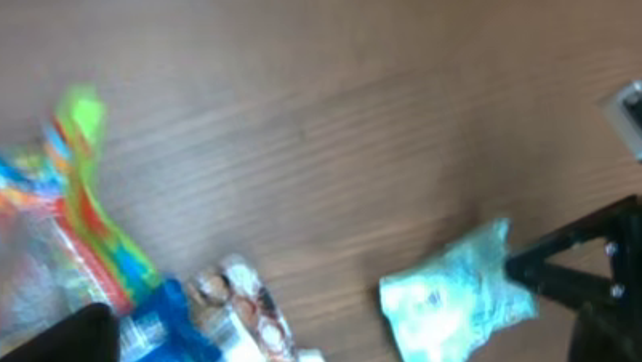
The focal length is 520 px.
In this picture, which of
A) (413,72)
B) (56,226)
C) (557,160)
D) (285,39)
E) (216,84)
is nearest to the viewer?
(56,226)

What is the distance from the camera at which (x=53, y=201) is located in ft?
0.917

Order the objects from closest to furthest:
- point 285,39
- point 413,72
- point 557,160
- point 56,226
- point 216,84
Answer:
point 56,226 < point 216,84 < point 285,39 < point 413,72 < point 557,160

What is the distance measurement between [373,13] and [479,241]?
0.662 feet

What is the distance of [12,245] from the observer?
0.279m

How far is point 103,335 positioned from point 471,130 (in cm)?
39.6

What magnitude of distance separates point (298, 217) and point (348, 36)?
0.151 meters

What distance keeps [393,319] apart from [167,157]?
192 mm

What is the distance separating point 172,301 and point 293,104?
0.536ft

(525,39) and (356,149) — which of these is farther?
(525,39)

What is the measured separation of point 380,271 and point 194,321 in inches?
5.61

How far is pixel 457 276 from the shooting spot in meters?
0.383

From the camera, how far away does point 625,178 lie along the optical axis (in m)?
0.504

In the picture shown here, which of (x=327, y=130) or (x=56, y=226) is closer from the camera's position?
(x=56, y=226)

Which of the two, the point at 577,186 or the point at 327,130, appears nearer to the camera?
the point at 327,130

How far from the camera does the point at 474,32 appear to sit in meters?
0.460

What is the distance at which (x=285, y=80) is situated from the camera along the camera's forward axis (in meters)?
0.387

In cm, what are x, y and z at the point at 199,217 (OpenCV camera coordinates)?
(-8.1, 2.3, 35.2)

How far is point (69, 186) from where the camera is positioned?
0.286 metres

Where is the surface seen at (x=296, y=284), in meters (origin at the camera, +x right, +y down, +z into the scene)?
(-0.016, 0.072, 0.370)

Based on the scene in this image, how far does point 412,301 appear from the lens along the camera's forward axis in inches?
14.71

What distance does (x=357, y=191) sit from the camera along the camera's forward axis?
1.301 ft

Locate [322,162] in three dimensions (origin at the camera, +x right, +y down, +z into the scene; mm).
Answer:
(2, -14, 389)
